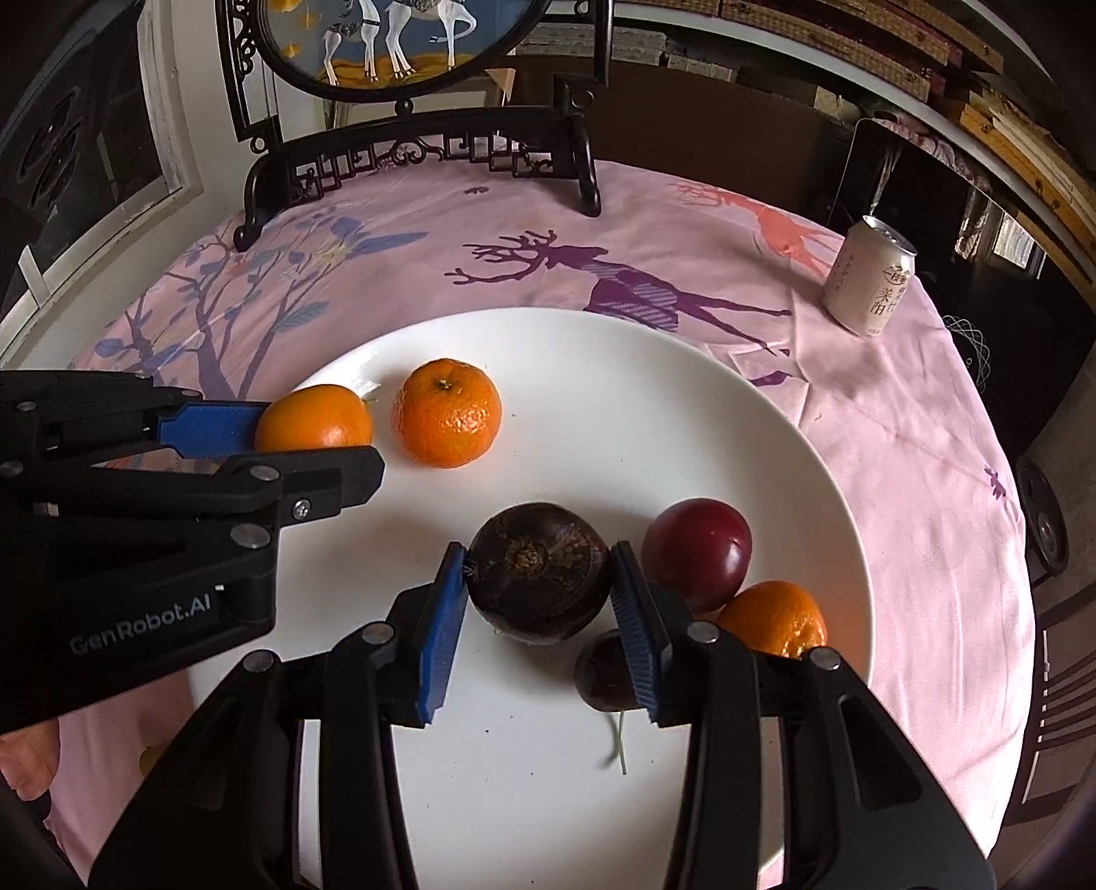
Relative to the small mandarin at (x=774, y=616), where is the small dark fruit at (x=603, y=674) along the camera's left/right, up/down and forward/back axes? Round it. left: 5 cm, down: 2 cm, forward: 1 cm
What is the camera-frame offset (left/right, up/down, forward/back) of the plate at (x=616, y=383) relative to the red plum at (x=696, y=555)? Round it. left: 1 cm, up: 6 cm, forward: 7 cm
Locate the dark brown round fruit at (x=538, y=571) first; is the small mandarin at (x=774, y=616) on its left or right side in the image? right
